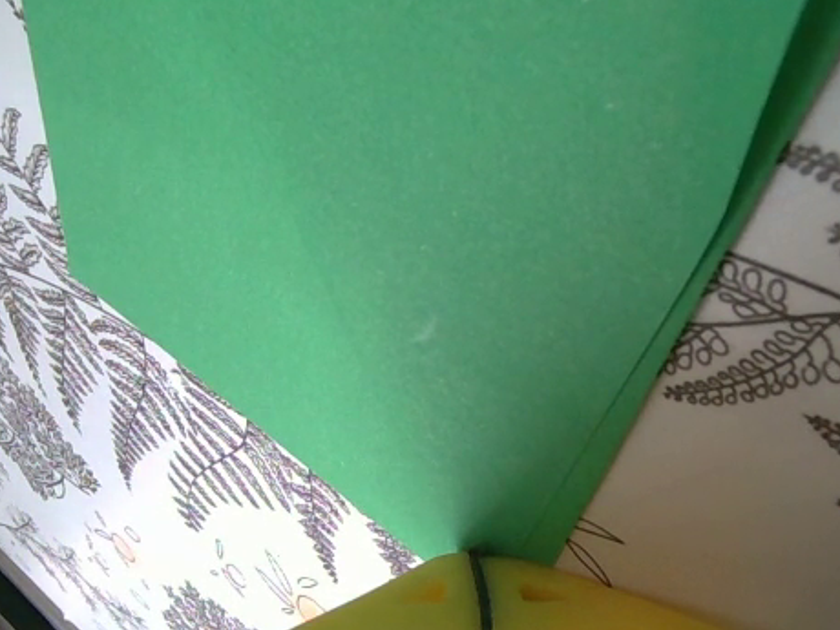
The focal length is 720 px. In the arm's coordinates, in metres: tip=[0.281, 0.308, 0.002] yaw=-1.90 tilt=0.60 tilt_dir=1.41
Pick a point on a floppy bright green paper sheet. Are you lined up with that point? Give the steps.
Floppy bright green paper sheet: at (400, 141)
Spot straight below the gripper: (491, 587)
Gap right in the image ~ -0.009 m
Gap up in the image ~ 0.058 m
Image right, in the arm's axes = (cos(yaw), sin(yaw)) = (cos(-1.90), sin(-1.90)) = (-0.323, -0.946)
Image up, in the arm's axes = (-sin(yaw), cos(yaw)) = (0.946, -0.323)
Move = gap right * image right + gap up * image up = -0.009 * (-0.323, -0.946) + 0.058 * (0.946, -0.323) = (0.058, -0.010) m
New position = tip + move = (0.281, 0.308) + (0.058, -0.010) = (0.339, 0.298) m
Distance to move = sqrt(0.058**2 + (-0.010)**2) = 0.059 m
Lined up (within 0.02 m)? 0.059 >= 0.02, so no
